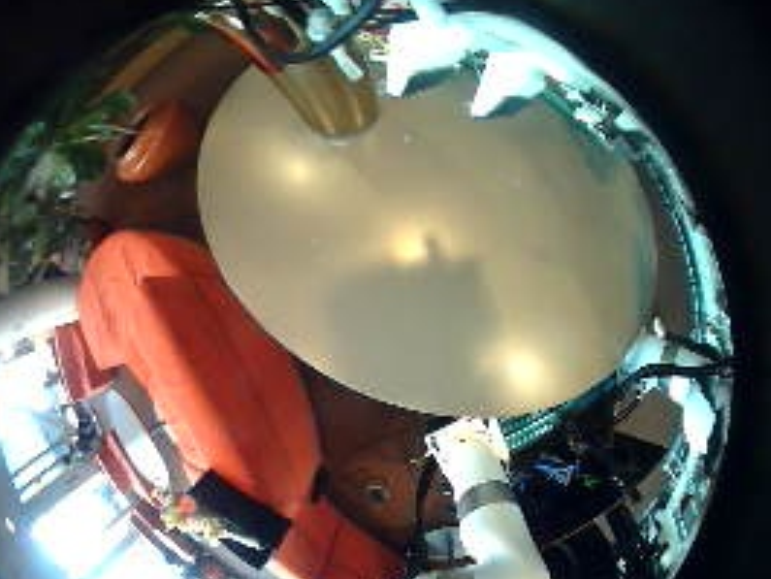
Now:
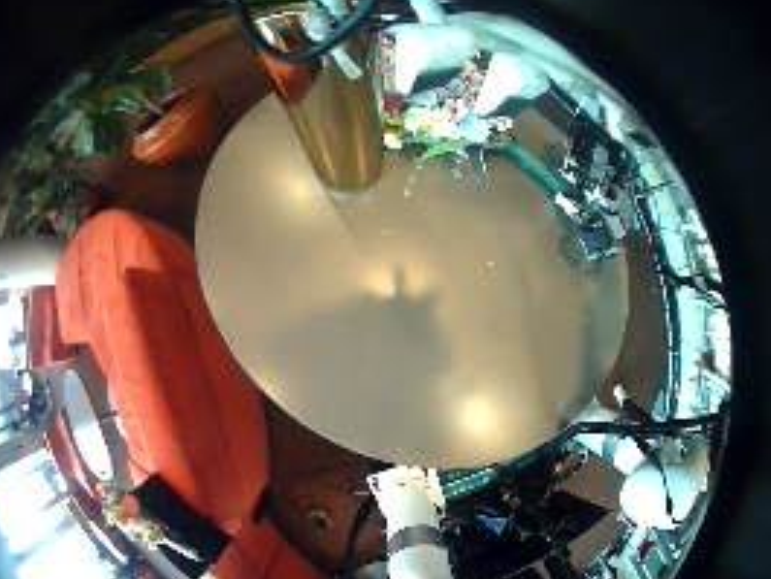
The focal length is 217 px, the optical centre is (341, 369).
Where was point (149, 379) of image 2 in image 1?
[188, 379]
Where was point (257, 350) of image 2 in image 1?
[289, 318]
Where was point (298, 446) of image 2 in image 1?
[345, 422]
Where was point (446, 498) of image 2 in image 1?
[510, 451]
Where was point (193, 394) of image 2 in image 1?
[234, 385]
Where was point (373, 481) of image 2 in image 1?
[432, 441]
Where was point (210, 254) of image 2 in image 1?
[222, 234]
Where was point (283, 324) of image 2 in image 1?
[311, 284]
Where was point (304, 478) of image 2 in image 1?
[355, 453]
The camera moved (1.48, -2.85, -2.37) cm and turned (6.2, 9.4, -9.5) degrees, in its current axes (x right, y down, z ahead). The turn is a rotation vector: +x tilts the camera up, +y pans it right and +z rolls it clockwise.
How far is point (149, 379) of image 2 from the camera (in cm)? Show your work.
Match in image 1: (188, 379)
Lens distortion: too large to triangulate
Depth ≈ 52.6 cm
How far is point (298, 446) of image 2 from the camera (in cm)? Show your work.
Match in image 1: (345, 422)
Lens distortion: small
Without the rotation = (345, 422) rotated by (-6.2, -9.4, 9.5) degrees = (298, 445)
Disparity in y = 445 − 446 = -1 px, too small to triangulate
Depth ≈ 118.6 cm
